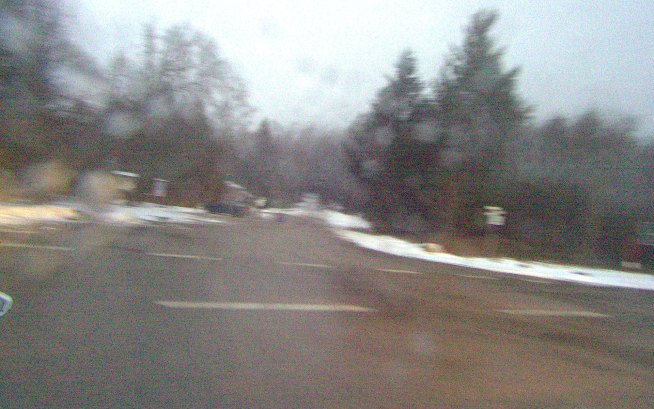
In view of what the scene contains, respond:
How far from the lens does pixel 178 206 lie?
106ft

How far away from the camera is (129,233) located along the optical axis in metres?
10.8

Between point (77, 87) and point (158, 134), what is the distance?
793 centimetres

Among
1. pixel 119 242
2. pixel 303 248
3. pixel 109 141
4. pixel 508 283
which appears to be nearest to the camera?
pixel 119 242

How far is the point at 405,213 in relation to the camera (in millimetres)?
33492

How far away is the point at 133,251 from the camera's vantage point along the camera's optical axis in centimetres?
773

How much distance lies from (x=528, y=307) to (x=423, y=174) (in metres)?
27.0

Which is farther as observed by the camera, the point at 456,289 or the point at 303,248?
the point at 303,248

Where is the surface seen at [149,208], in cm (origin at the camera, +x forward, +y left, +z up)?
(2380, 1266, 33)

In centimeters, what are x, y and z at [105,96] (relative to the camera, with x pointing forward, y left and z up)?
(2072, 1374, 695)

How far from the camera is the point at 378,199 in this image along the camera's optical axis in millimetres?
31191

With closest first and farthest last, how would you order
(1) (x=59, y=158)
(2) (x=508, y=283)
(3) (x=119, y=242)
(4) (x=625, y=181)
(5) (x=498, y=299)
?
1. (5) (x=498, y=299)
2. (3) (x=119, y=242)
3. (2) (x=508, y=283)
4. (1) (x=59, y=158)
5. (4) (x=625, y=181)

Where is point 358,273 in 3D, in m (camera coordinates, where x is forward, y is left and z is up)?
(8.61, -0.77, -1.49)

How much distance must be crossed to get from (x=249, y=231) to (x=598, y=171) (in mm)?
26416

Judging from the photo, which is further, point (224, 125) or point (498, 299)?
point (224, 125)

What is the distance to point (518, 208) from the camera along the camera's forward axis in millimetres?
33324

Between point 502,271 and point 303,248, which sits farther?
point 502,271

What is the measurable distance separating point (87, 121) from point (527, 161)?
36501 millimetres

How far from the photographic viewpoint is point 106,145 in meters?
20.2

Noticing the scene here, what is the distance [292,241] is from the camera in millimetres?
14977

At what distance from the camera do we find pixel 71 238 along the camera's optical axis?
330 inches

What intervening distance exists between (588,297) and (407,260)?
19.0 ft

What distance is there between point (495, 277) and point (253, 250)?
8169mm
